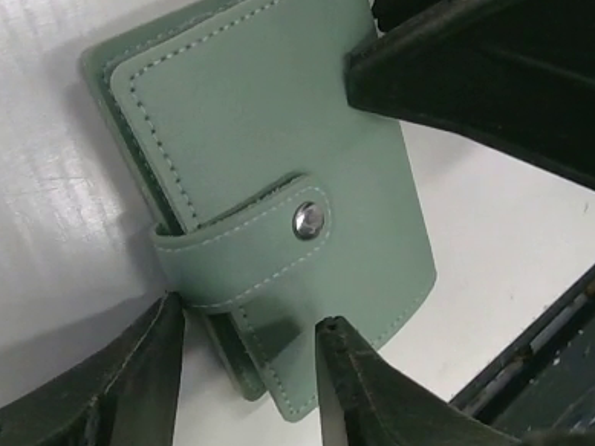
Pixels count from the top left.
Find the depth of the spot at pixel [35, 286]. A rough figure will do. Approximately 13 cm.
Determine whether the spot at pixel [354, 342] is positioned farther from the camera than the spot at pixel [262, 283]. No
Please report the distance between the lens and the spot at pixel [572, 257]. A rough figure will do. Close to 29 cm.
Give me the range from the camera to the spot at pixel [104, 440]. A rough figure will do. Maybe 8 cm.
